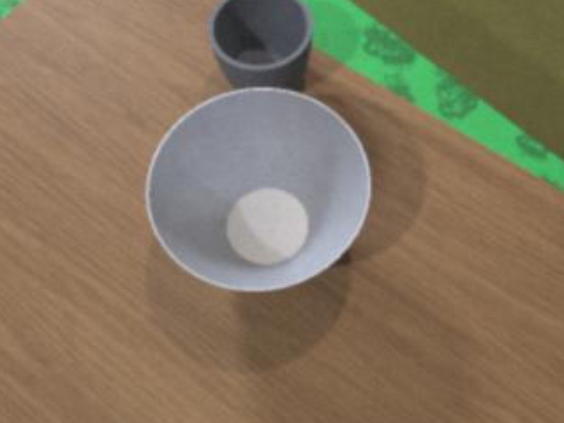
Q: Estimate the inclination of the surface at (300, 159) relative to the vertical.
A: 30 degrees
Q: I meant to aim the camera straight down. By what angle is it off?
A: 23 degrees
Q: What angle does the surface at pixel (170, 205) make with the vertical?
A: 26 degrees
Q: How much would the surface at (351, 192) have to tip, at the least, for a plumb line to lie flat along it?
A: 26 degrees
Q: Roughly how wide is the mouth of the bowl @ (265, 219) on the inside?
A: 0.129 m
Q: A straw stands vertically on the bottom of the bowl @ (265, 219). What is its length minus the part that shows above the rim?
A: 0.068 m
